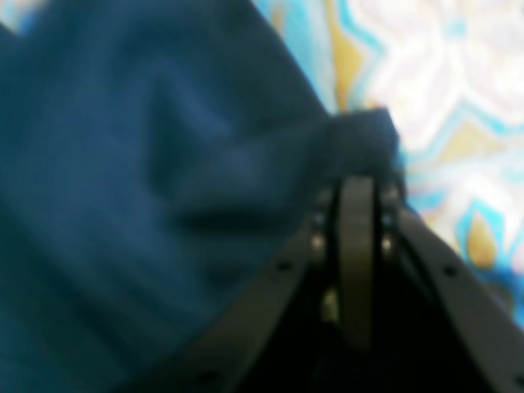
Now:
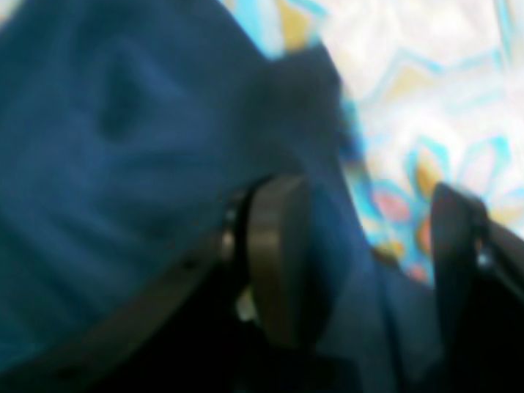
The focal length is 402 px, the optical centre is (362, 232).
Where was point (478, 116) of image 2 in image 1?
out of view
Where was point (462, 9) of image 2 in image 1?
out of view
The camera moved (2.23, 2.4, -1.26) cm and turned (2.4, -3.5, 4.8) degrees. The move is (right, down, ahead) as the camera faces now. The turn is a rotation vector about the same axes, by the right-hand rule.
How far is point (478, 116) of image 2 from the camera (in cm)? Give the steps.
Same point in image 1: out of view, so can't triangulate
Depth by eye ≈ 13.3 cm
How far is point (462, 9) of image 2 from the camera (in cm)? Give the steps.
Same point in image 1: out of view, so can't triangulate
Depth by eye ≈ 13.3 cm
